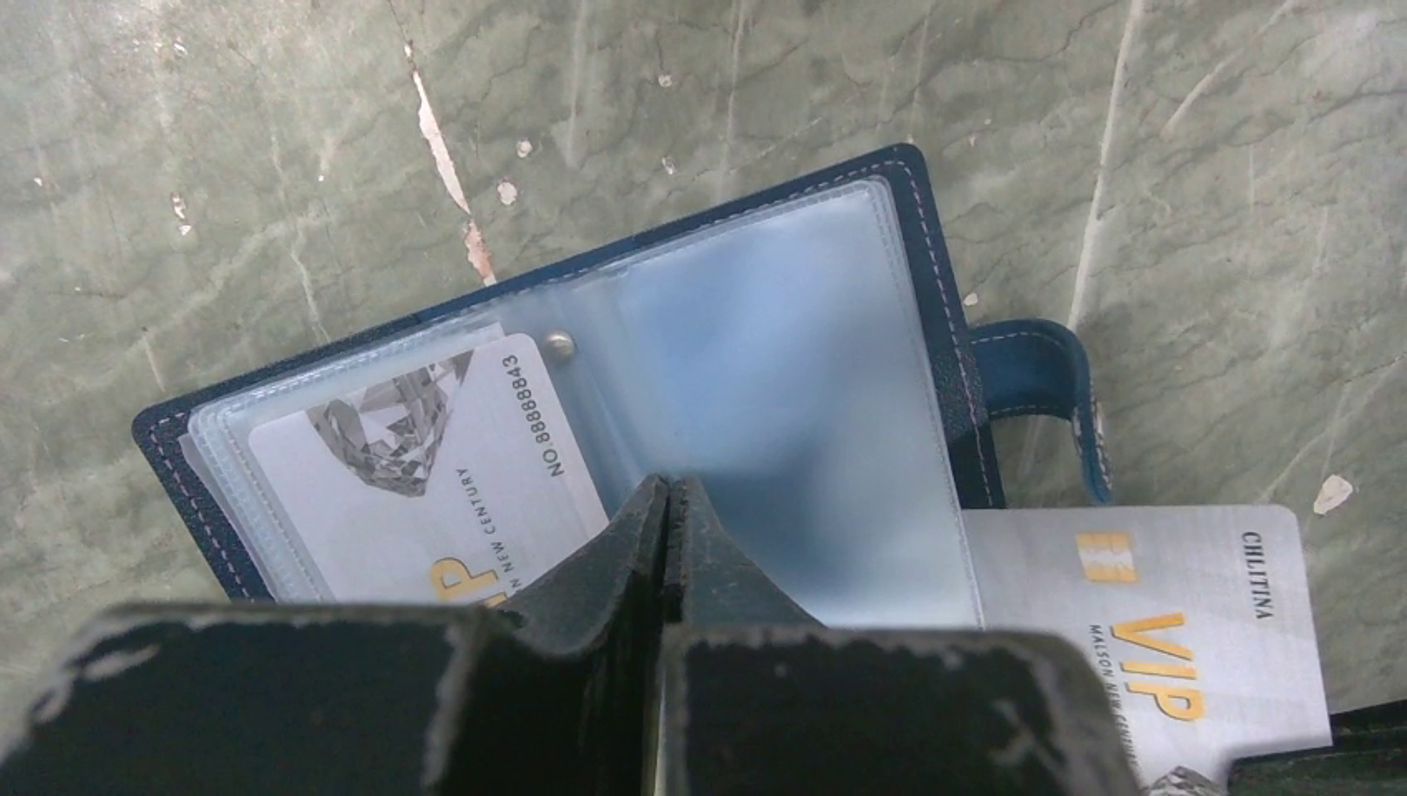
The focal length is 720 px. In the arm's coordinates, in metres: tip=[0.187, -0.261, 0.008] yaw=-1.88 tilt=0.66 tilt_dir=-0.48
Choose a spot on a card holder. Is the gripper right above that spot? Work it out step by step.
Card holder: pixel (769, 365)
Going straight down, the gripper lands at: (670, 479)
Gap right in the picture: about 0.019 m
Gap up in the picture: about 0.026 m
Picture right, in the arm's axes = (cos(yaw), sin(yaw)) = (cos(-1.88), sin(-1.88)) = (-0.304, -0.953)
Picture up, in the arm's axes = (-sin(yaw), cos(yaw)) = (0.953, -0.304)
Move = gap right * picture right + gap up * picture up = 0.019 * (-0.304, -0.953) + 0.026 * (0.953, -0.304) = (0.019, -0.026) m
Goal = tip + move = (0.187, -0.261) + (0.019, -0.026) = (0.206, -0.287) m
Length of the move = sqrt(0.019^2 + (-0.026)^2) = 0.032 m
Lined up (within 0.02 m)? 0.032 >= 0.02, so no
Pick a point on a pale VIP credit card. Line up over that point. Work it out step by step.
Pale VIP credit card: pixel (427, 476)
Going straight down, the gripper lands at: (670, 479)
Gap right in the picture: about -0.049 m
Gap up in the picture: about 0.004 m
Picture right, in the arm's axes = (cos(yaw), sin(yaw)) = (cos(-1.88), sin(-1.88)) = (-0.304, -0.953)
Picture up, in the arm's axes = (-sin(yaw), cos(yaw)) = (0.953, -0.304)
Move = gap right * picture right + gap up * picture up = -0.049 * (-0.304, -0.953) + 0.004 * (0.953, -0.304) = (0.019, 0.045) m
Goal = tip + move = (0.187, -0.261) + (0.019, 0.045) = (0.206, -0.216) m
Length of the move = sqrt(0.019^2 + 0.045^2) = 0.049 m
Lined up to begin with (within 0.02 m)? 0.049 >= 0.02, so no
